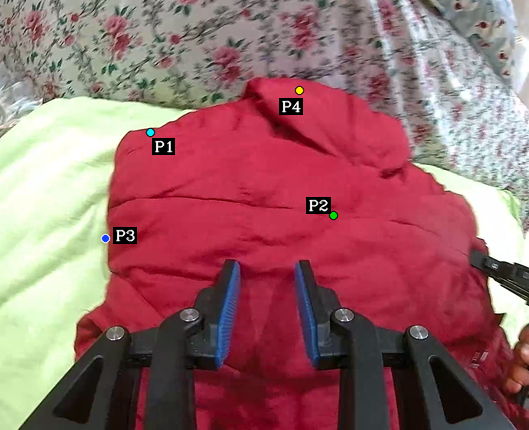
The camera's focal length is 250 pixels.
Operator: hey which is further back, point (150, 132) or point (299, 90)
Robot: point (299, 90)
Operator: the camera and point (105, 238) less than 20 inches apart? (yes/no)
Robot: Yes
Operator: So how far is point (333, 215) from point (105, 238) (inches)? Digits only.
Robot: 7.6
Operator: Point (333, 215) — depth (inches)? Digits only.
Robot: 6.7
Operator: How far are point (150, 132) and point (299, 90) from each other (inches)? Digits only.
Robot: 6.4
